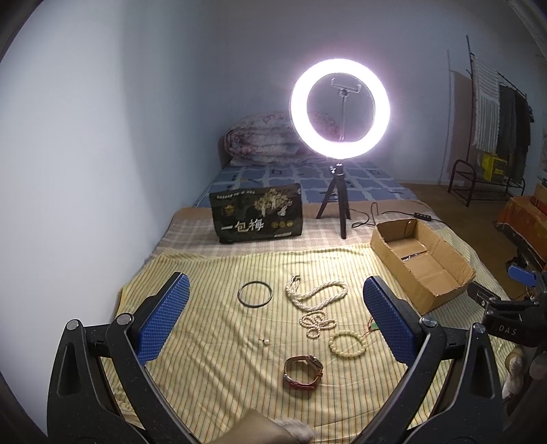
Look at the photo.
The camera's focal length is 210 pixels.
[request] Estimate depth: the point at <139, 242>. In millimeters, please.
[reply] 478mm
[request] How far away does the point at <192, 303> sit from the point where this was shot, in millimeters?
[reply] 376mm
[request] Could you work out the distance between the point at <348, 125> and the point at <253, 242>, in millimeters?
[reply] 399mm
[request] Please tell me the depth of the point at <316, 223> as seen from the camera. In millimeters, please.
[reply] 638mm
